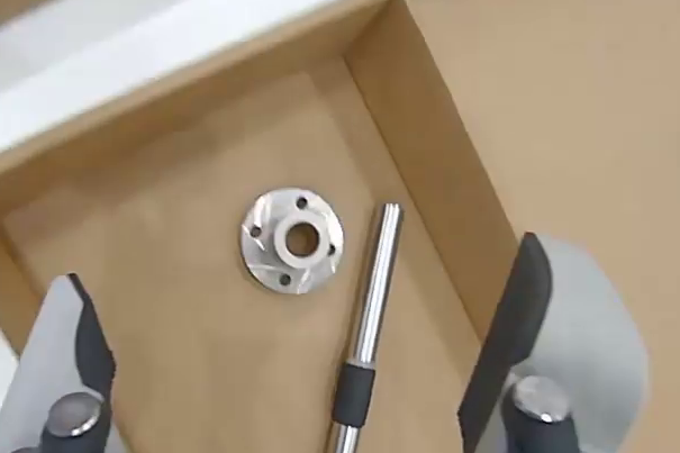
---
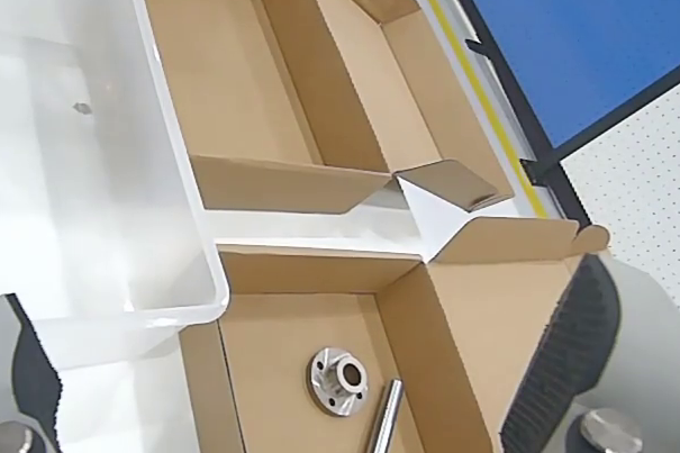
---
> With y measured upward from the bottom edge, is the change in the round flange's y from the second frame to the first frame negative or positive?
positive
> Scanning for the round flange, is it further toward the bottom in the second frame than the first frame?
yes
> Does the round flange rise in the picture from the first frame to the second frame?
no
